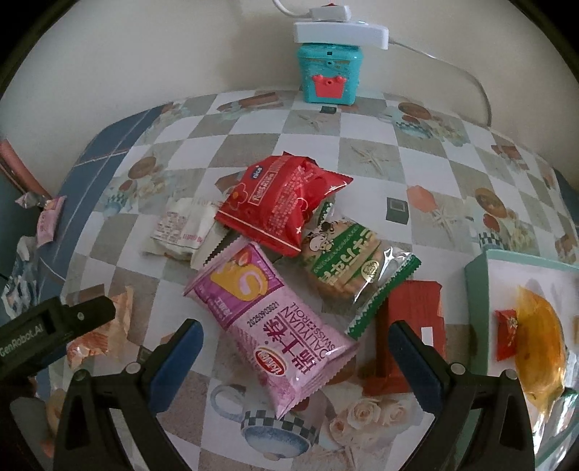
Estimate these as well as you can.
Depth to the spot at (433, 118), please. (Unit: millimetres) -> Its depth is about 230 millimetres.
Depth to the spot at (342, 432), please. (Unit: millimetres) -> Its depth is about 107 millimetres.
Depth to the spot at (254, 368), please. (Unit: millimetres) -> Its depth is about 103 millimetres.
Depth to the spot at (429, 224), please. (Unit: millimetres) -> Its depth is about 162 millimetres.
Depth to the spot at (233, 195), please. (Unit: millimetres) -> Its depth is about 150 millimetres.
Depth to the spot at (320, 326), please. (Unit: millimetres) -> Its depth is about 114 millimetres.
